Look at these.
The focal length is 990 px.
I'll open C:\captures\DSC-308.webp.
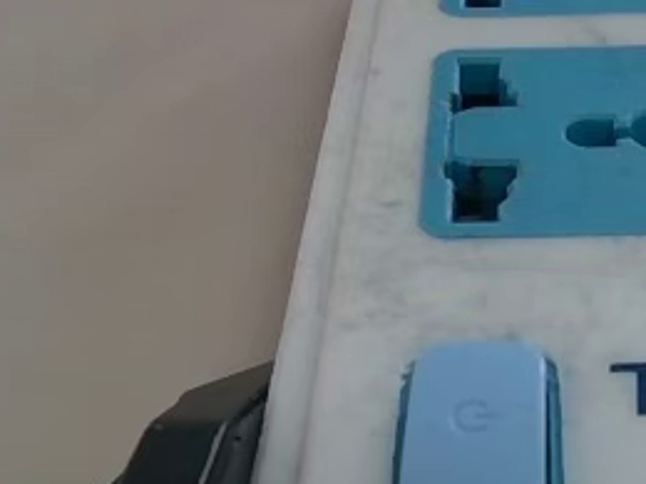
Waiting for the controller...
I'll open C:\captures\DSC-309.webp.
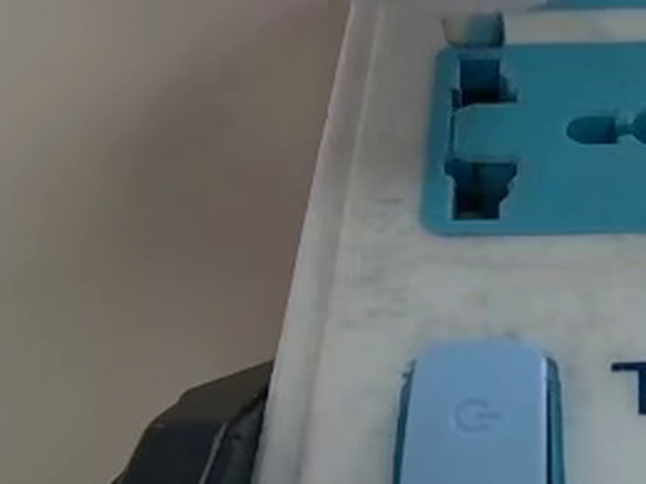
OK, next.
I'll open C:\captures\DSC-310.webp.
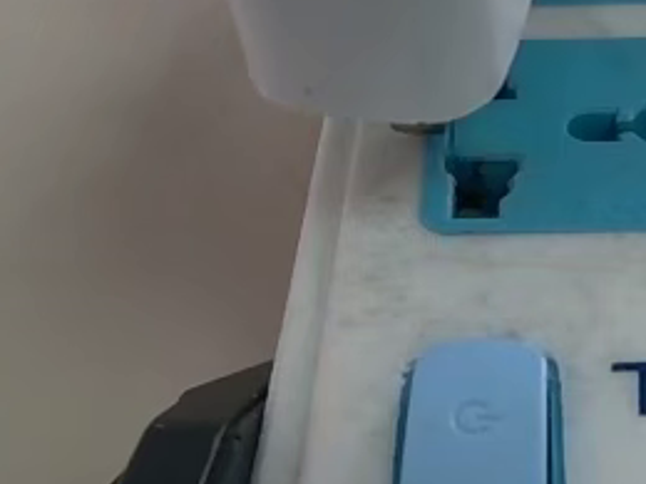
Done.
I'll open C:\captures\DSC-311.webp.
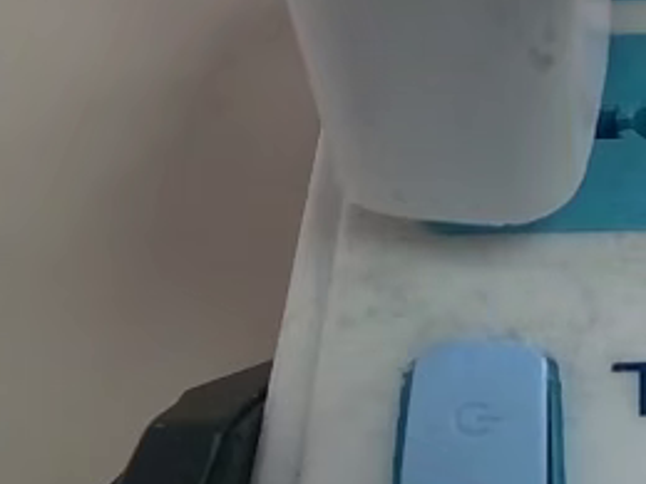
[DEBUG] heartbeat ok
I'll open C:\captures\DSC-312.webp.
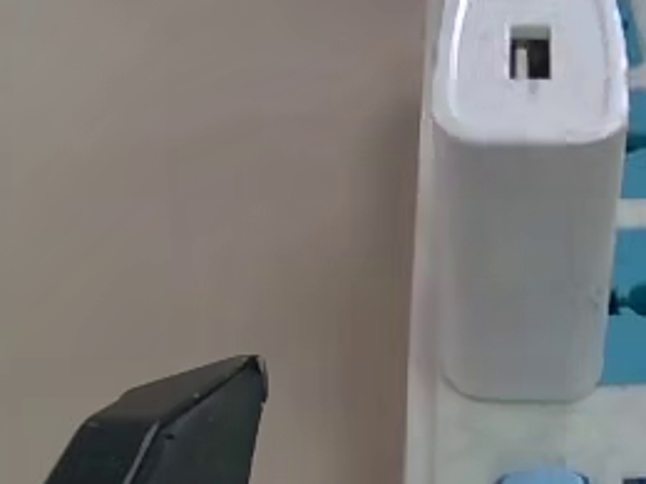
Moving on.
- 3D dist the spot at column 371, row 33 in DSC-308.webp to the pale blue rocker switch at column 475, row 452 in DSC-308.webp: 0.068 m
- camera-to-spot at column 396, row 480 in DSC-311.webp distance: 0.074 m
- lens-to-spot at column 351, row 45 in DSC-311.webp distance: 0.076 m
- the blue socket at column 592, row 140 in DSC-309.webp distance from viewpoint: 0.105 m
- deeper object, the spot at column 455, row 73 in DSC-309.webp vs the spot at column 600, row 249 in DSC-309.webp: The spot at column 455, row 73 in DSC-309.webp
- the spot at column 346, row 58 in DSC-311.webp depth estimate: 0.077 m
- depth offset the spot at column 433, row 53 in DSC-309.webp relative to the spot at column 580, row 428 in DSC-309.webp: 0.042 m
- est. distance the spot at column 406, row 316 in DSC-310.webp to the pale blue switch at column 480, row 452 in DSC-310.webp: 0.018 m
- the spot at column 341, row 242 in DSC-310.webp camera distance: 0.094 m
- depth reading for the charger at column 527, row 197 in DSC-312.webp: 0.110 m
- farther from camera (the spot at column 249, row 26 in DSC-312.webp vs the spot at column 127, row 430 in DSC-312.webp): The spot at column 249, row 26 in DSC-312.webp
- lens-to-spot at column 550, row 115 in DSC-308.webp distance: 0.103 m
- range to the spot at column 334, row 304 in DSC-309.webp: 0.089 m
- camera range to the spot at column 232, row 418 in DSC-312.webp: 0.095 m
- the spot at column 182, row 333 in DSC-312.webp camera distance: 0.191 m
